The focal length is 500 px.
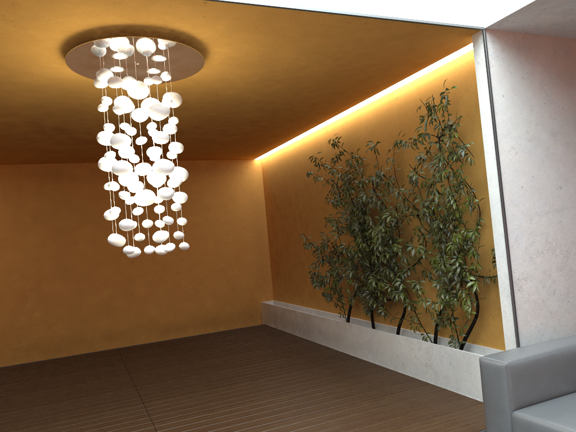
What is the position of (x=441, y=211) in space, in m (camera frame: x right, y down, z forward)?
(1.49, -0.05, 4.83)

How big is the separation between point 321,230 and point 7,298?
4.78 meters

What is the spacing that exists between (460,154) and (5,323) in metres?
6.82

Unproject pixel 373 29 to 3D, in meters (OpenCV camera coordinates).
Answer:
(0.64, -1.38, 3.70)

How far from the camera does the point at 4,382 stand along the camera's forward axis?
6315 mm

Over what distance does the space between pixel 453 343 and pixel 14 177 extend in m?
6.68

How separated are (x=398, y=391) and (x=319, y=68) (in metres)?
3.04

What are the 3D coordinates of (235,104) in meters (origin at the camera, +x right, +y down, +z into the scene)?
(-0.56, -1.20, 5.40)

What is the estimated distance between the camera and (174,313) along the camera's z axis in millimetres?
8387

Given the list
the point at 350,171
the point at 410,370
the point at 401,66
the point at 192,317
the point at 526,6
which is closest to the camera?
the point at 526,6

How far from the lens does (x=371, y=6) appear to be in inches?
137

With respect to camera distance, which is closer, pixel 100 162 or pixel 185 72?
pixel 100 162

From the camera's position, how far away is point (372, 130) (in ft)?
19.1

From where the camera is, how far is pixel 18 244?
24.8ft

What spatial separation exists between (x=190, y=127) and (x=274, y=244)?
3.22 metres

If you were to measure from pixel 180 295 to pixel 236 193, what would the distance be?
204 centimetres

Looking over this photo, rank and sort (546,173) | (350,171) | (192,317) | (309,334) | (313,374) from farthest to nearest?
(192,317) > (309,334) > (350,171) > (313,374) > (546,173)

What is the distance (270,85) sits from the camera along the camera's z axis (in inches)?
191

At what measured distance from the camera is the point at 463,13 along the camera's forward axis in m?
3.81

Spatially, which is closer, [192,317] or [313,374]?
[313,374]

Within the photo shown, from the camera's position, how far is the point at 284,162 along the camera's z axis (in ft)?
27.0

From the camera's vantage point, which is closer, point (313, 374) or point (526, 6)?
point (526, 6)

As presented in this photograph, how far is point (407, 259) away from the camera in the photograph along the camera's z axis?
4837 mm
